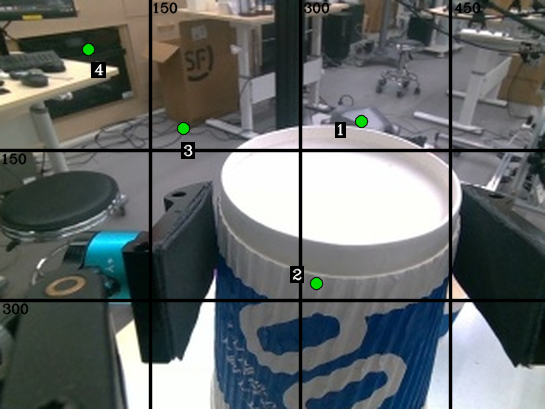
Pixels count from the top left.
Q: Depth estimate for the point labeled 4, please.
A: Depth: 7.7 feet.
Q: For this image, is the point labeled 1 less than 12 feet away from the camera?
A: yes
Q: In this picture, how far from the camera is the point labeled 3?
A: Approximately 8.5 feet.
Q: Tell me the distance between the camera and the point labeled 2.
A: Estimated at 0.2 feet.
